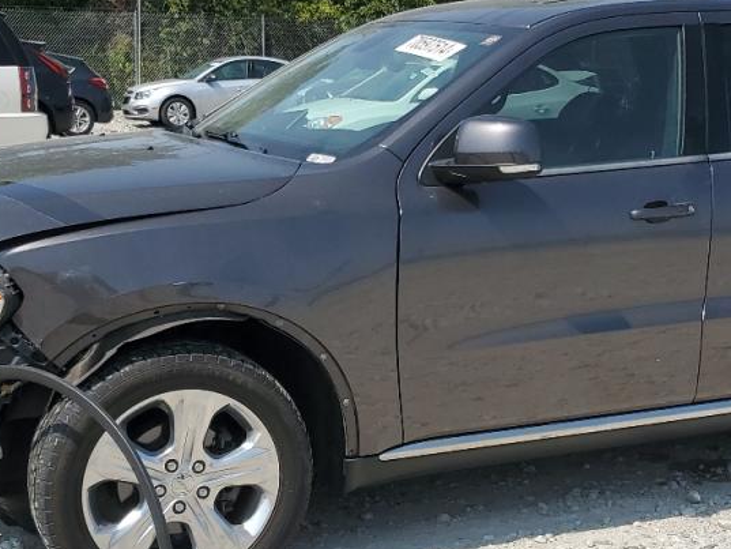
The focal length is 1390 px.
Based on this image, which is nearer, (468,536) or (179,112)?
(468,536)

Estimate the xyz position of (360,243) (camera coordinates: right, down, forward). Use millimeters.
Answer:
(-16, -93, 4217)

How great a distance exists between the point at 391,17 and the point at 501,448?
1.85 m

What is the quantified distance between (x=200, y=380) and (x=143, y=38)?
85.8ft

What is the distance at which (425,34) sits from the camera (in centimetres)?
502

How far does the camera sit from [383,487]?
5.26 meters

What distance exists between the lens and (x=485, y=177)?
431 centimetres

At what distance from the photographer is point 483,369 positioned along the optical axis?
14.6 ft

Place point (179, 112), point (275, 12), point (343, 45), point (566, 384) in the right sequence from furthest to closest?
point (275, 12)
point (179, 112)
point (343, 45)
point (566, 384)

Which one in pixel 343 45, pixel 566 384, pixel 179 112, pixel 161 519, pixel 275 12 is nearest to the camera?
pixel 161 519

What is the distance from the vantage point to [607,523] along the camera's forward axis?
16.1 ft

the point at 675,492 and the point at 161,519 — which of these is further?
the point at 675,492

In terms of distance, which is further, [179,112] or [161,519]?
[179,112]

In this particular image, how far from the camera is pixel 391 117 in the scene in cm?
452

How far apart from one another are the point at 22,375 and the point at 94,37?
25763 mm

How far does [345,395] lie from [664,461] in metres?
1.89

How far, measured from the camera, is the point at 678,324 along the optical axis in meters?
4.73

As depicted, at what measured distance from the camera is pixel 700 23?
4.90 m

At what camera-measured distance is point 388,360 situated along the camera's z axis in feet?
14.1

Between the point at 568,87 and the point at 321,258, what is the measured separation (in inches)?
43.5

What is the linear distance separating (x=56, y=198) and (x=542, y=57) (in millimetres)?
1654

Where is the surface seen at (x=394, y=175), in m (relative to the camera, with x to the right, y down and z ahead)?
(0.09, -0.30, 4.31)

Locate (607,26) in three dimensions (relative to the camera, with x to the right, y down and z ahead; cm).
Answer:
(82, -84, 477)
